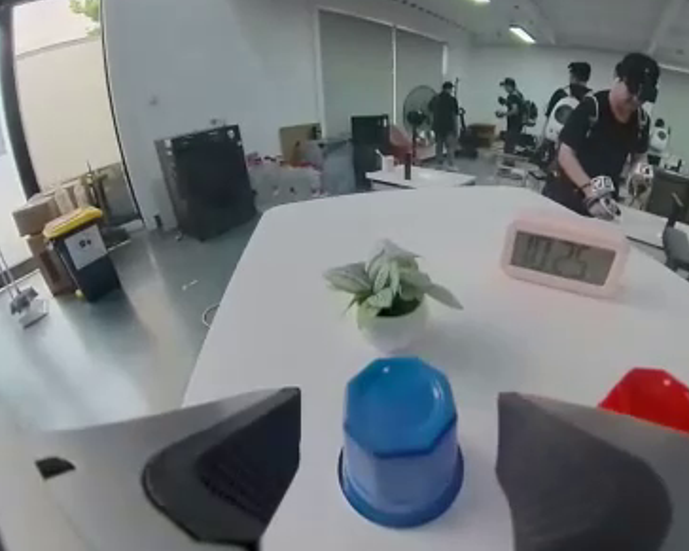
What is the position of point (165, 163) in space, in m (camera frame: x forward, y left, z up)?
(2.082, 1.474, 0.864)

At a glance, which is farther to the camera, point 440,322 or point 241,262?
point 241,262

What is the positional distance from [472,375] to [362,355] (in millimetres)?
89

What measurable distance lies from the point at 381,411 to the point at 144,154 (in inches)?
127.79

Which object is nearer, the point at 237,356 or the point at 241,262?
the point at 237,356

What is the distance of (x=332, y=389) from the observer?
0.206m

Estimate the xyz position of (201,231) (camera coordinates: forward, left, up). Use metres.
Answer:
(2.267, 1.182, 0.341)

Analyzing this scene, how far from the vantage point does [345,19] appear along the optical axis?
305.7 cm

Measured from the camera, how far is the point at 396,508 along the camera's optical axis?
0.116m

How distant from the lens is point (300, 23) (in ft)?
8.948

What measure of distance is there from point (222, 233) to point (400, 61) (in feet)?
13.130

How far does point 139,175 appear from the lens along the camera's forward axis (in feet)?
8.036

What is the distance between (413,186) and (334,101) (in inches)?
110.81

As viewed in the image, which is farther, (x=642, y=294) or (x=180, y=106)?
(x=180, y=106)

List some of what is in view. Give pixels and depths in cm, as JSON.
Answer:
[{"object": "upturned blue plastic cup", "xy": [402, 438], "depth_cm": 9.8}]

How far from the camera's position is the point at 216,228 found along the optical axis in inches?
92.18

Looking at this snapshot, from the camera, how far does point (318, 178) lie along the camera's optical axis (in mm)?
2758

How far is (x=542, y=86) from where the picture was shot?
358.9cm
